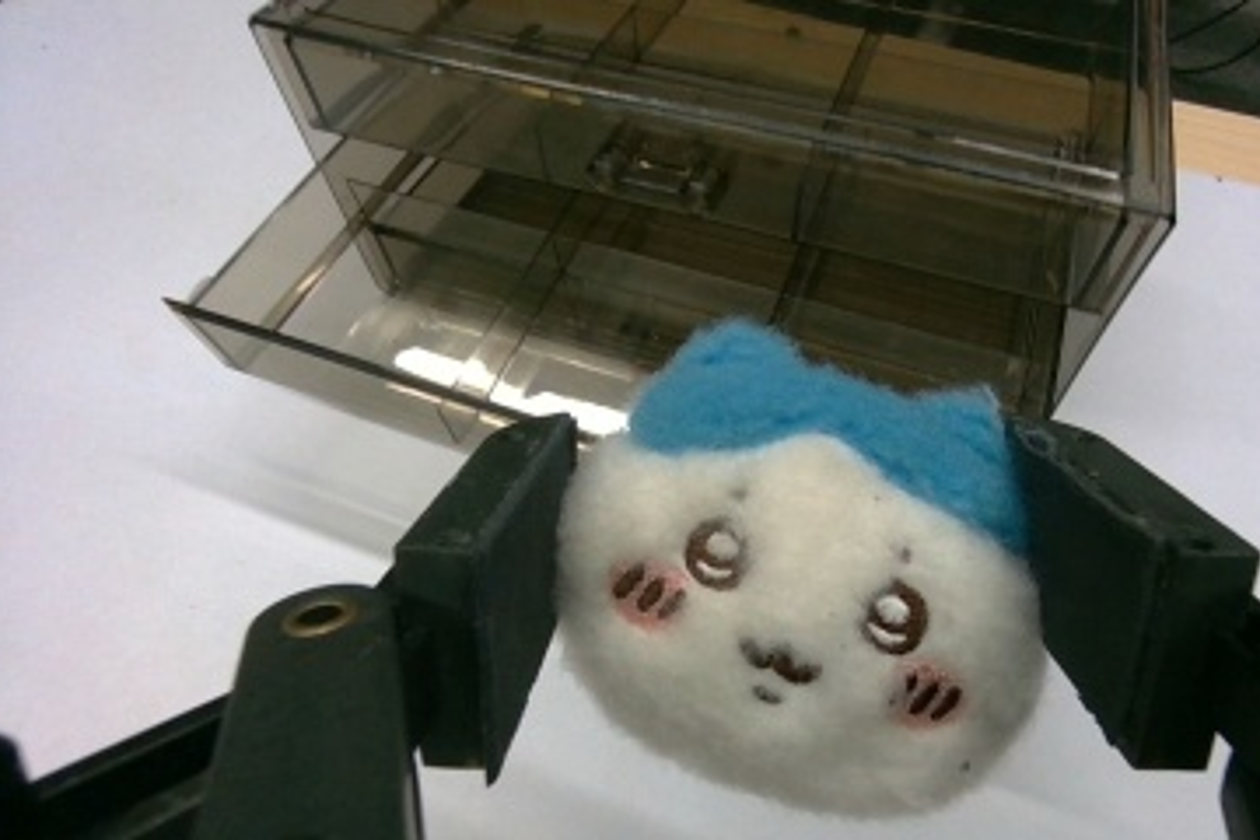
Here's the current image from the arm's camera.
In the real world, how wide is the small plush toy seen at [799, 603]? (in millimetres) 52
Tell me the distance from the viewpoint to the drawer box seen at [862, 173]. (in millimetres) 175
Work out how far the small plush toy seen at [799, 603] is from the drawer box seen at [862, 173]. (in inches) 5.2
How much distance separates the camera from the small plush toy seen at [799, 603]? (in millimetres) 70
